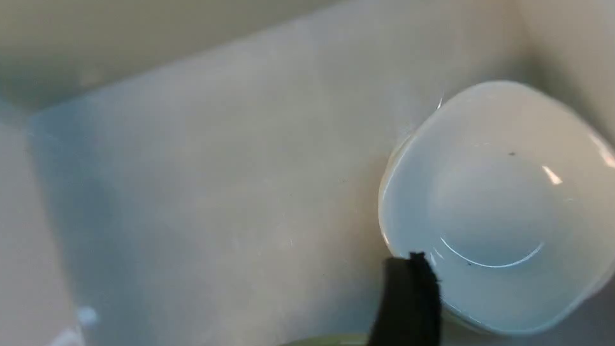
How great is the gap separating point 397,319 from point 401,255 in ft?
0.773

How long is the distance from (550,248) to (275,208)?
0.550 ft

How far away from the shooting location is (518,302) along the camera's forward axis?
0.319 metres

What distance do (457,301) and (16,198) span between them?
0.891 feet

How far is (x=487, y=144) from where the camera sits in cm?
33.2

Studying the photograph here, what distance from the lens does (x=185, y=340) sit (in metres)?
0.369

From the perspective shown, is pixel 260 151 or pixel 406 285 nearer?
pixel 406 285

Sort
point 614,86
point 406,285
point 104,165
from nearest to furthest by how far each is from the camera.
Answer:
point 406,285
point 614,86
point 104,165

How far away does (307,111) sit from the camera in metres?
0.377

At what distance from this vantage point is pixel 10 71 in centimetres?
35.8

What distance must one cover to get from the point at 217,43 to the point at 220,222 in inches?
4.64

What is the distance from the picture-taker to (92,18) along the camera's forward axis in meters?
0.330

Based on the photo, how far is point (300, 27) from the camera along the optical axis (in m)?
0.381

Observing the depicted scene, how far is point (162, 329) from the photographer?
372 millimetres

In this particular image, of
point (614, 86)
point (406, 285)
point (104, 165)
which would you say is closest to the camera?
point (406, 285)

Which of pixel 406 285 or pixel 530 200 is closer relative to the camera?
pixel 406 285

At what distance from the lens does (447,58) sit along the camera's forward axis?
371mm

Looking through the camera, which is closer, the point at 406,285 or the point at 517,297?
the point at 406,285

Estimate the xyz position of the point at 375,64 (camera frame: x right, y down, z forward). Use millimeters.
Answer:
(45, -71, 375)

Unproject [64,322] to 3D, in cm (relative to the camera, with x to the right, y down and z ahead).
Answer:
(-15.0, 9.2, 36.7)

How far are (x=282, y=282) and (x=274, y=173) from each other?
7.0cm

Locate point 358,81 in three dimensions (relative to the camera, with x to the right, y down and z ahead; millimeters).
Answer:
(33, -60, 375)

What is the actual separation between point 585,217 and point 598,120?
56 mm
